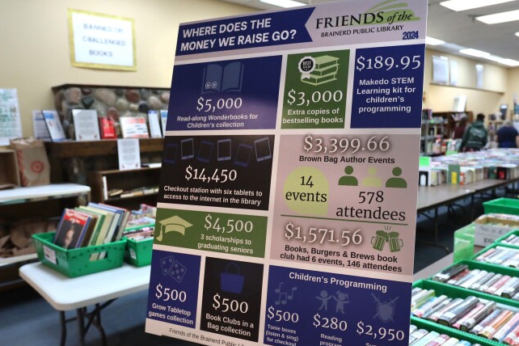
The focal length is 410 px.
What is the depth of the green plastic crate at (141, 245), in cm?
240.0
